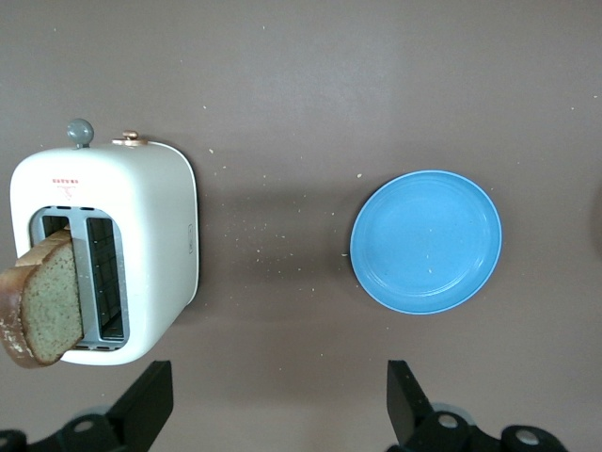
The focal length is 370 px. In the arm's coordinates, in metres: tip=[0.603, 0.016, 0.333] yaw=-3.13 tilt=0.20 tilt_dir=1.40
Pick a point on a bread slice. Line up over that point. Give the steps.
Bread slice: pixel (40, 314)
Spot straight below the gripper: (305, 204)
Gap right in the image ~ -0.221 m
Gap up in the image ~ -0.048 m
Image right, in the arm's axes = (cos(yaw), sin(yaw)) = (cos(-3.13), sin(-3.13)) = (-1.000, -0.012)
Image up, in the arm's axes = (-sin(yaw), cos(yaw)) = (0.012, -1.000)
Move = gap right * image right + gap up * image up = -0.221 * (-1.000, -0.012) + (-0.048) * (0.012, -1.000) = (0.220, 0.051) m
Goal = tip + move = (0.603, 0.016) + (0.220, 0.051) = (0.823, 0.067) m
Length of the move = sqrt(0.220**2 + 0.051**2) = 0.226 m
Already lined up (within 0.02 m)? 0.226 >= 0.02, so no
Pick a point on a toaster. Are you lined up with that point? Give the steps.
Toaster: pixel (124, 193)
Spot straight below the gripper: (305, 204)
Gap right in the image ~ -0.159 m
Gap up in the image ~ 0.047 m
Image right, in the arm's axes = (cos(yaw), sin(yaw)) = (cos(-3.13), sin(-3.13)) = (-1.000, -0.012)
Image up, in the arm's axes = (-sin(yaw), cos(yaw)) = (0.012, -1.000)
Move = gap right * image right + gap up * image up = -0.159 * (-1.000, -0.012) + 0.047 * (0.012, -1.000) = (0.160, -0.045) m
Goal = tip + move = (0.603, 0.016) + (0.160, -0.045) = (0.763, -0.029) m
Length of the move = sqrt(0.160**2 + (-0.045)**2) = 0.166 m
Lined up (within 0.02 m)? 0.166 >= 0.02, so no
